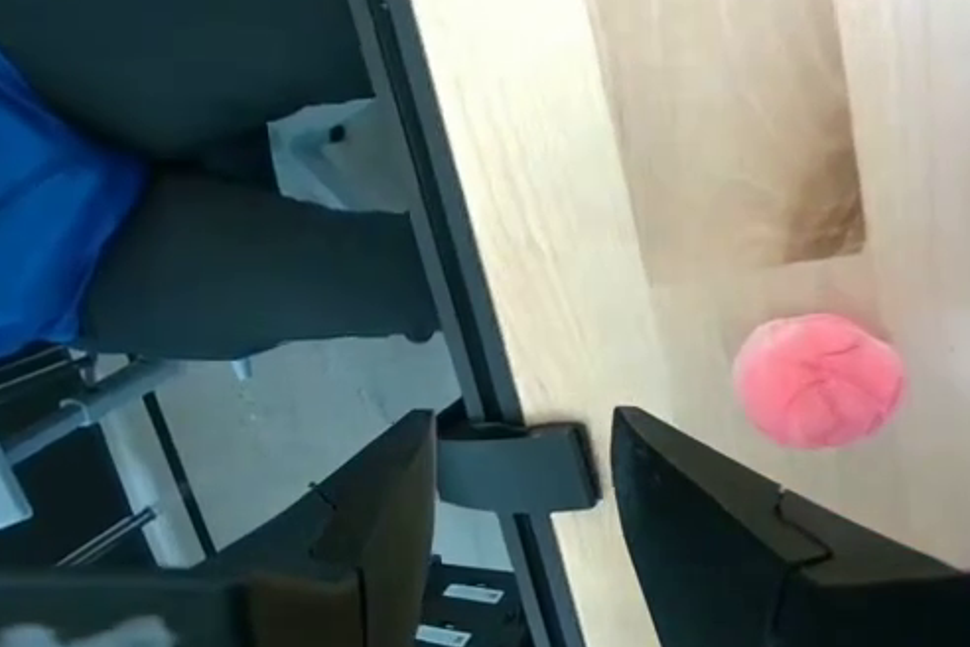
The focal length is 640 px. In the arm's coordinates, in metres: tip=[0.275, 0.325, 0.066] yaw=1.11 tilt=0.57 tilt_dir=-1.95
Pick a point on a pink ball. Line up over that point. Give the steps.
Pink ball: pixel (819, 371)
Where the gripper would land: (640, 317)
Offset right in the picture ≈ 0.041 m
Offset up in the picture ≈ 0.003 m
Picture right, in the arm's axes = (cos(yaw), sin(yaw)) = (cos(1.11), sin(1.11)) = (0.445, 0.896)
Picture up, in the arm's axes = (-sin(yaw), cos(yaw)) = (-0.896, 0.445)
Move = offset right × picture right + offset up × picture up = 0.041 × (0.445, 0.896) + 0.003 × (-0.896, 0.445) = (0.016, 0.038) m
Target = tip + move = (0.275, 0.325) + (0.016, 0.038) = (0.291, 0.363) m
Distance to move = √(0.016² + 0.038²) = 0.041 m
Lined up to begin with (within 0.02 m)? 0.041 ≥ 0.02, so no
